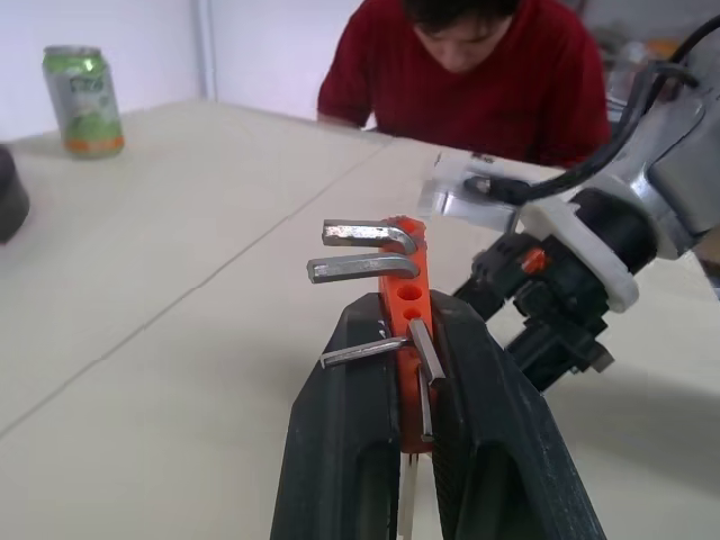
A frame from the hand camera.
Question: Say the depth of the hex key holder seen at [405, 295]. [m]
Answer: 0.082

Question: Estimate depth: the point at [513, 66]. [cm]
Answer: 75.9

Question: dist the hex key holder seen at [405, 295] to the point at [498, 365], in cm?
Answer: 2.1

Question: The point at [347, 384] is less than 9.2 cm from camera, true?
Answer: yes

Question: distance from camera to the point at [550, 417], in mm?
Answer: 63

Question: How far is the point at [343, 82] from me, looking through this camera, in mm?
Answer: 910

